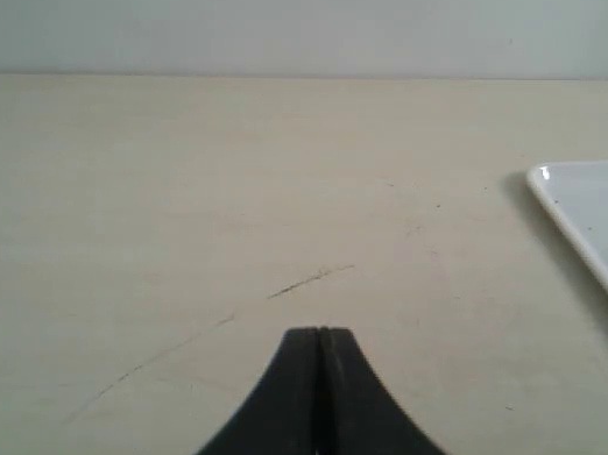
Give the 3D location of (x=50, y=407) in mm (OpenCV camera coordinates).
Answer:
(-131, 94, 306)

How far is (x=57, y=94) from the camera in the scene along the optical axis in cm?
62.0

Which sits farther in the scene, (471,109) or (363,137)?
(471,109)

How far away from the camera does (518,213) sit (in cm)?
45.0

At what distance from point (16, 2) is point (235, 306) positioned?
0.456 m

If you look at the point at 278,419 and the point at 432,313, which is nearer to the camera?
the point at 278,419

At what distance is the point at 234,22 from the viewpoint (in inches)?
24.59

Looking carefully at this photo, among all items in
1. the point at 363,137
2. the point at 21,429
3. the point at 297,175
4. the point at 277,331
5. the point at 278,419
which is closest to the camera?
the point at 278,419

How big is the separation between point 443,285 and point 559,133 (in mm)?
272

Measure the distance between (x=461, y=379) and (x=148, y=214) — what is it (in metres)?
0.260

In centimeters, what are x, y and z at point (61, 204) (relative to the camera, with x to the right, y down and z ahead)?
(-18.9, -1.8, 45.5)

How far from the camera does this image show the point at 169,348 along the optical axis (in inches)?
13.29

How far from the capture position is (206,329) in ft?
1.146

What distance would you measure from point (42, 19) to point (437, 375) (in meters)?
0.555

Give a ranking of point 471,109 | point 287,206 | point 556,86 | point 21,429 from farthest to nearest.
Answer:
point 556,86 → point 471,109 → point 287,206 → point 21,429

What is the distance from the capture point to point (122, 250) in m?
0.410

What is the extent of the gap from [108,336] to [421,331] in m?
0.187

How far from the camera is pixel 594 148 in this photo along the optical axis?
0.537 metres

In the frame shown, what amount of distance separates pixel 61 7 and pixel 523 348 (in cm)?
56.3

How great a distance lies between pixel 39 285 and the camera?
0.380 metres

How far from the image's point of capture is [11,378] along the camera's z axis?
0.320m

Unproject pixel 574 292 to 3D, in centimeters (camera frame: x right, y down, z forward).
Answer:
(17.9, 4.3, 37.8)

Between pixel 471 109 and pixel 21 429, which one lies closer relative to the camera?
pixel 21 429
